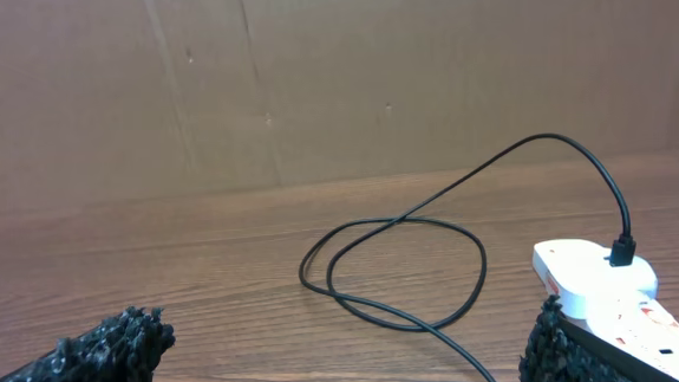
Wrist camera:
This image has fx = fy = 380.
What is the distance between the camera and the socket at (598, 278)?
~277 mm
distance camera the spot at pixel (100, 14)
~571 mm
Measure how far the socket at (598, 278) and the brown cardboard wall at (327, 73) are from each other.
~436 mm
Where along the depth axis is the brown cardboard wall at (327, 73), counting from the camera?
~575 mm
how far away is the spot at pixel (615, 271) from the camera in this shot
~276 mm
